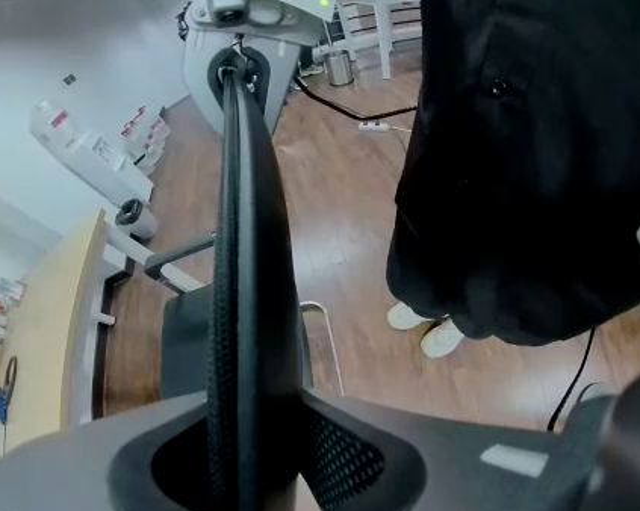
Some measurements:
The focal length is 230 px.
nearer of pixel (391, 354) and pixel (383, 213): pixel (391, 354)
nearest pick (pixel (457, 343), pixel (262, 82)): pixel (262, 82)
pixel (86, 168) z distance from camera (centimetres): 121.9
pixel (147, 253) range from camera (centimetres): 79.0
